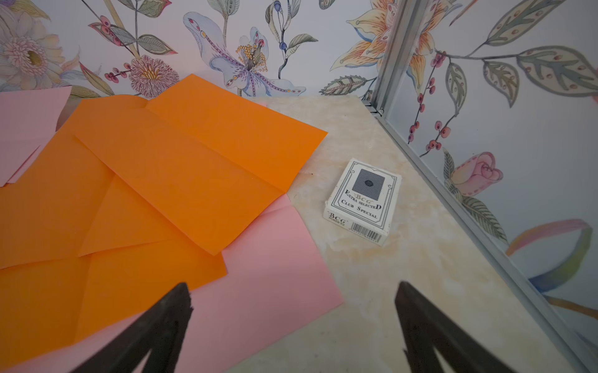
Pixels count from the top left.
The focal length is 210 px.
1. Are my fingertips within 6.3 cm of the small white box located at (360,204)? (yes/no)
No.
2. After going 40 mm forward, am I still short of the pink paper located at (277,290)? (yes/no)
Yes.
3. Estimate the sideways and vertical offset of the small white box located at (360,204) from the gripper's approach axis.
Right: 7.1 cm, then down: 3.5 cm.
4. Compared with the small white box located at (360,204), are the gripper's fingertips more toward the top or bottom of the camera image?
Bottom.
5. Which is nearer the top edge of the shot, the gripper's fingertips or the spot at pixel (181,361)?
The gripper's fingertips.
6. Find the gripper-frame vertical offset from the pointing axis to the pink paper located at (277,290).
Down: 6.9 cm.
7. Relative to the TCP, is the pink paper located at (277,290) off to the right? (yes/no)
No.
